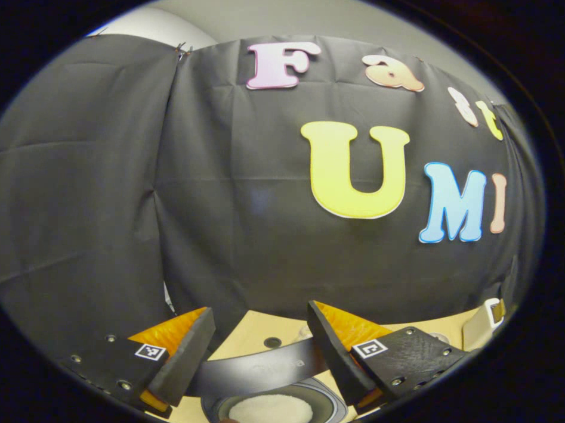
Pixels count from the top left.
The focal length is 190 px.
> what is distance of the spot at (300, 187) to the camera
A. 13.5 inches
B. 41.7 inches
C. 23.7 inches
C
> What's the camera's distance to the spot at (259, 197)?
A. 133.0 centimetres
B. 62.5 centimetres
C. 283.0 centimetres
B
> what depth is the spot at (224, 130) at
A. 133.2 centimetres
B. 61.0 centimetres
B
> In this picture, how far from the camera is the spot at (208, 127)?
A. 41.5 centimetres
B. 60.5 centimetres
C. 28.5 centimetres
B
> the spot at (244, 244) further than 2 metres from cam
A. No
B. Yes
A
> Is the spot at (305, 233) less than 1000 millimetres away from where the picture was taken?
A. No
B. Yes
B
